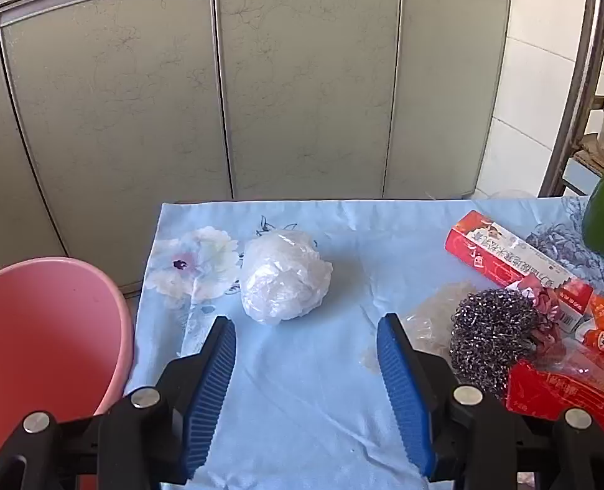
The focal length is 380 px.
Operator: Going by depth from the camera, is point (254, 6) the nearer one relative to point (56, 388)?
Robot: no
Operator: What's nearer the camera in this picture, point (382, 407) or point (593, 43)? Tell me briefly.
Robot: Point (382, 407) is the nearer one.
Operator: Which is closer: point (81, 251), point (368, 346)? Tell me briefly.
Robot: Point (368, 346) is nearer the lens.
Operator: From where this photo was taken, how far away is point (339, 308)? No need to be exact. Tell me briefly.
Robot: That's 0.28 m.
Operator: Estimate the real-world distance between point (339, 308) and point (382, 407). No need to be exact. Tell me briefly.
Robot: Straight line: 0.08 m.
